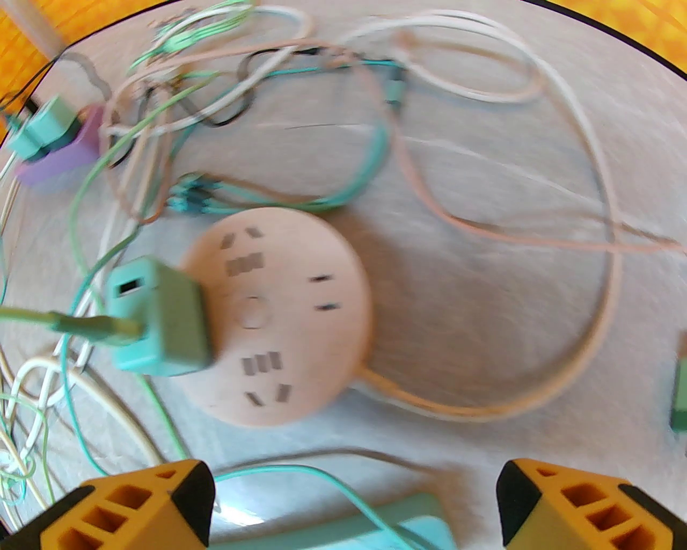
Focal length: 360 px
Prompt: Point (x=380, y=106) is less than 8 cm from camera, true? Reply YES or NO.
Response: NO

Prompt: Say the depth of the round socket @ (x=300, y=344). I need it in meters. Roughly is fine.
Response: about 0.15 m

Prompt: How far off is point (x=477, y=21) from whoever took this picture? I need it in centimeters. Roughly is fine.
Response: about 22 cm

